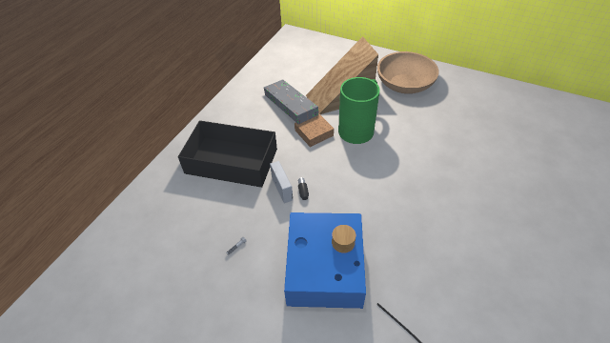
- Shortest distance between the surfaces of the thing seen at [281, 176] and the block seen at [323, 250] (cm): 5.4
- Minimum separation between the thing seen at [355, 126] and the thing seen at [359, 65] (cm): 2.7
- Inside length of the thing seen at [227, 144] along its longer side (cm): 14.2
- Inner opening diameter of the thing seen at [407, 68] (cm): 11.6
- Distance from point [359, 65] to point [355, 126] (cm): 13.5
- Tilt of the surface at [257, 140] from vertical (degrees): 0
